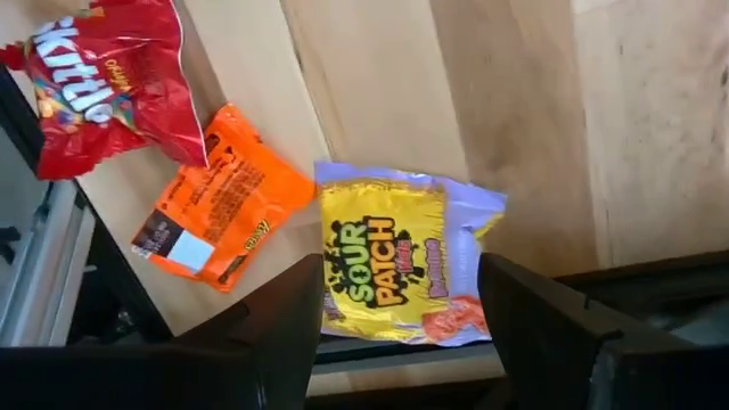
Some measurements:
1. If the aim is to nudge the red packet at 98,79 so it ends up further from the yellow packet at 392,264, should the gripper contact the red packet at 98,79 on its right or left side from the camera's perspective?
right
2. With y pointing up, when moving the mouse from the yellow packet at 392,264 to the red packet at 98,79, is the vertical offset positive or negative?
positive
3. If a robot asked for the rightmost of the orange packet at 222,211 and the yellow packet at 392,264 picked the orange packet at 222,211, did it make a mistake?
yes
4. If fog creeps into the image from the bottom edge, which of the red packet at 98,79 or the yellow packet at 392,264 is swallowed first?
the yellow packet
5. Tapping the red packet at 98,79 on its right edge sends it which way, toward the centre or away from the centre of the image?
away from the centre
